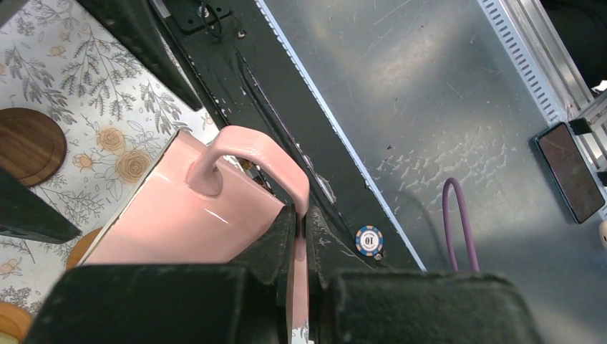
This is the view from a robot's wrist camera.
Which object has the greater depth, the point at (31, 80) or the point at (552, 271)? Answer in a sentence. Ranking the point at (31, 80) and the point at (552, 271) by depth, the farther comes out as the point at (552, 271).
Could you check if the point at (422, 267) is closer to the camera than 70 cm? yes
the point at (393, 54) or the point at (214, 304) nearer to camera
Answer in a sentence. For the point at (393, 54) versus the point at (214, 304), closer to the camera is the point at (214, 304).
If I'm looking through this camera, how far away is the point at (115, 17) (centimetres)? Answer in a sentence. Relative to the camera, the point at (115, 17) sits at a depth of 11.0 cm.
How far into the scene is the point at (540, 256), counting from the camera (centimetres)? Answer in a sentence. The z-distance from the camera to the point at (540, 256) is 49.4 cm.
